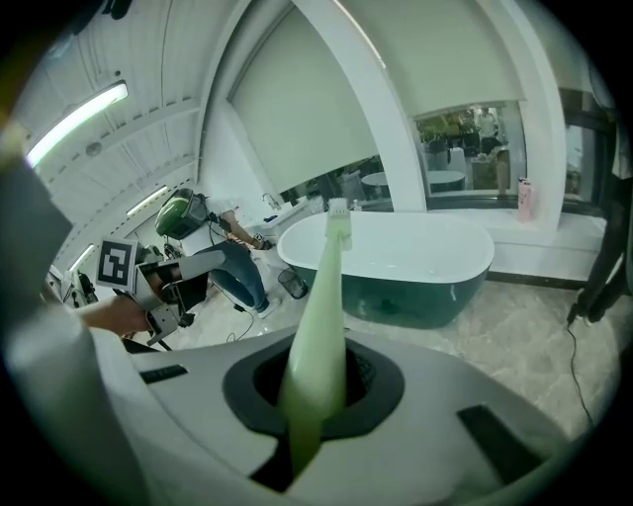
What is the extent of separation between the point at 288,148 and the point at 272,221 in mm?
829

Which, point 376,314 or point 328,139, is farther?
point 328,139

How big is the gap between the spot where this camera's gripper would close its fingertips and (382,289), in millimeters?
581

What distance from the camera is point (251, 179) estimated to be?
6.041 ft

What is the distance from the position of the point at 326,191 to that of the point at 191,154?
3.568 metres

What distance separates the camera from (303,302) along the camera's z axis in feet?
4.595

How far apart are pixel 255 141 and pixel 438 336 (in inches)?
101.08

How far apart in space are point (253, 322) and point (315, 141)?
1.870 metres

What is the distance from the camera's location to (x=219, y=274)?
4.005 ft

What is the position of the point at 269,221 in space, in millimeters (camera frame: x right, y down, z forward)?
(-408, -259, 1220)

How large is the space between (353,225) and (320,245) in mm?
318

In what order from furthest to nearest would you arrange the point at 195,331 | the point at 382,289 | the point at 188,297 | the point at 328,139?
the point at 195,331 > the point at 328,139 > the point at 382,289 > the point at 188,297

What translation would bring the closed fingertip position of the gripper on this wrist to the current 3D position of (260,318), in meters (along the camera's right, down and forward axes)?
(-0.596, 0.651, 1.344)

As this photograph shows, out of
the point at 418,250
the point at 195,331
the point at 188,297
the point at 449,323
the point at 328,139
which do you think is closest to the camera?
the point at 188,297

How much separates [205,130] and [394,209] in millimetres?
3252

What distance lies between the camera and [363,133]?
0.862 m

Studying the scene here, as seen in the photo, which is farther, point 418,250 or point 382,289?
point 418,250

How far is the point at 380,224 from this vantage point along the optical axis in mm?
1040

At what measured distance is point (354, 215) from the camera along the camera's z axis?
3.767 ft

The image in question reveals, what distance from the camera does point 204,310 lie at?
2091 millimetres

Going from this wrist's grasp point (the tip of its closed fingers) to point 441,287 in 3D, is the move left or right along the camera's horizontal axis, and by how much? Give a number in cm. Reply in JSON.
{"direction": "right", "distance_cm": 45.4}

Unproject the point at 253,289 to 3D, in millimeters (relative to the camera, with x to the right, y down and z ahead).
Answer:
(-595, 343, 1308)

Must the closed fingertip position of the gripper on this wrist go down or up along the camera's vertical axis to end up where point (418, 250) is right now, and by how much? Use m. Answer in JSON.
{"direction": "up", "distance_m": 0.065}

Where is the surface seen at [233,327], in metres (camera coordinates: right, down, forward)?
(-0.967, 0.871, 1.489)

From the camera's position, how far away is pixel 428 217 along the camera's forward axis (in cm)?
78.4

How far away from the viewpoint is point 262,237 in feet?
4.630

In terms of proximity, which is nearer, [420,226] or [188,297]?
[188,297]
